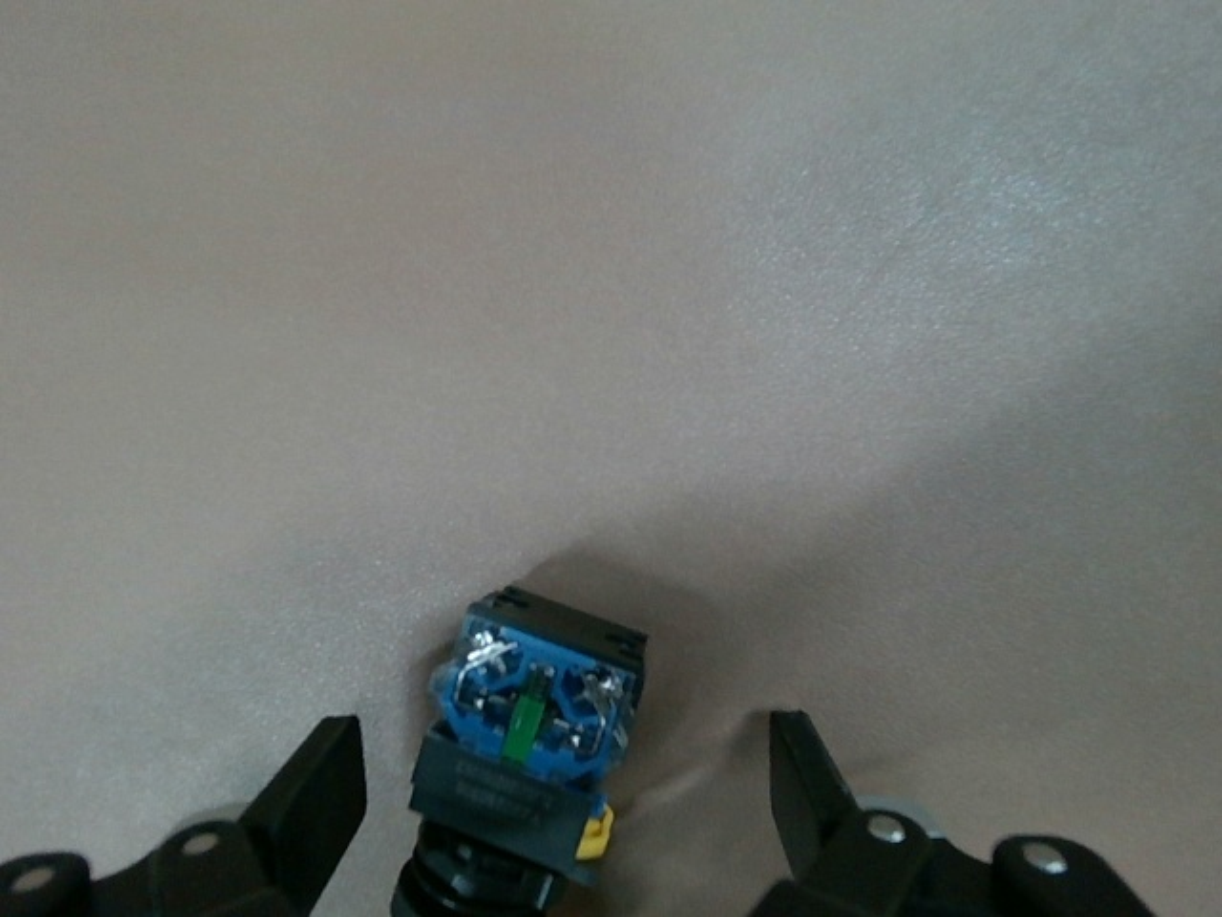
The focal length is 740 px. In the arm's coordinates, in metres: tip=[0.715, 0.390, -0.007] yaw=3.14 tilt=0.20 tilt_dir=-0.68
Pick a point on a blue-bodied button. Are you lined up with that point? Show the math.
Blue-bodied button: pixel (543, 696)
Spot straight below the gripper: (566, 730)
Gap right in the image ~ 0.003 m
Gap up in the image ~ 0.018 m
Image right, in the arm's axes = (cos(yaw), sin(yaw)) = (cos(3.14), sin(3.14)) = (-1.000, 0.002)
Image up, in the arm's axes = (-sin(yaw), cos(yaw)) = (-0.002, -1.000)
Move = gap right * image right + gap up * image up = 0.003 * (-1.000, 0.002) + 0.018 * (-0.002, -1.000) = (-0.003, -0.018) m
Goal = tip + move = (0.715, 0.390) + (-0.003, -0.018) = (0.712, 0.372) m
Distance to move = sqrt((-0.003)**2 + (-0.018)**2) = 0.018 m
Lined up (within 0.02 m)? 0.018 < 0.02, so yes
